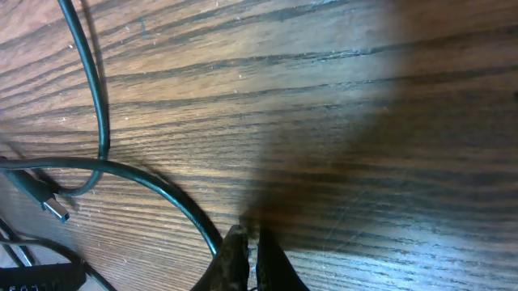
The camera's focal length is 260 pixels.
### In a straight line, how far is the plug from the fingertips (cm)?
about 14.0 centimeters

